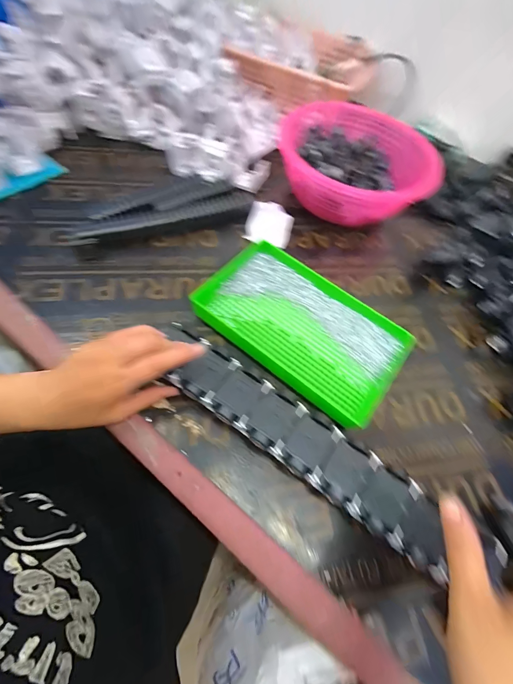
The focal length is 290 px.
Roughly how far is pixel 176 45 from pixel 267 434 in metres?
0.68

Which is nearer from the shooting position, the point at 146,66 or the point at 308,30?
the point at 146,66

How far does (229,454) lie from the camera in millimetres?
311

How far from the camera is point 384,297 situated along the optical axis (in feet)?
1.48

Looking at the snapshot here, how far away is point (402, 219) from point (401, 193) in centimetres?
9.6

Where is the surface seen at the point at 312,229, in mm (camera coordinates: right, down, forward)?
(96, -191, 501)

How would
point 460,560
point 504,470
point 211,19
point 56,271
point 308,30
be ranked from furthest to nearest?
point 308,30 → point 211,19 → point 56,271 → point 504,470 → point 460,560

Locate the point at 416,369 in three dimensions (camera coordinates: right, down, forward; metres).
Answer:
(0.211, 0.036, 0.387)

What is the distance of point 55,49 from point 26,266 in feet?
1.19

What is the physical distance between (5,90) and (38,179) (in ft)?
0.46

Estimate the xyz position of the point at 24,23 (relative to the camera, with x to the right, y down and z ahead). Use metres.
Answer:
(-0.372, -0.511, 0.470)

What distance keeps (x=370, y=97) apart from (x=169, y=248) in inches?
19.77

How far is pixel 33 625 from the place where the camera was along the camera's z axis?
189 millimetres

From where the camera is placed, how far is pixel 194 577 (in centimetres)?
38.0

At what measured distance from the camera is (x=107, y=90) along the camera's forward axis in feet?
1.60

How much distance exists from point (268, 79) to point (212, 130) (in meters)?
0.17

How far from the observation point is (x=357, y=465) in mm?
286

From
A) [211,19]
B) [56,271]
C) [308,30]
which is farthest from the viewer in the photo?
[308,30]

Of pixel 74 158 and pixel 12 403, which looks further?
pixel 74 158

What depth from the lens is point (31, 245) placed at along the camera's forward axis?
0.41m

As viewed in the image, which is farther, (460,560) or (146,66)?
(146,66)

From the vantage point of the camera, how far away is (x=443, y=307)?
453 mm

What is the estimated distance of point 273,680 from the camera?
0.28 metres
